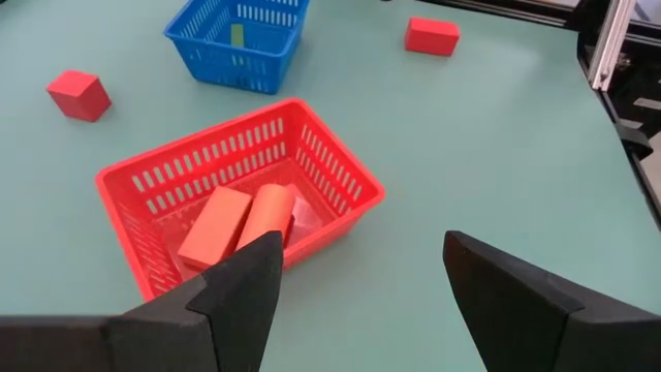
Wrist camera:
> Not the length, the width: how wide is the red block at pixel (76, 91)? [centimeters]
4.0
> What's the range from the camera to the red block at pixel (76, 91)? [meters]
0.279
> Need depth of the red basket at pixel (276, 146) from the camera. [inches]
11.4
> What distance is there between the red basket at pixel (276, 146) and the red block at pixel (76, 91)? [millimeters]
174
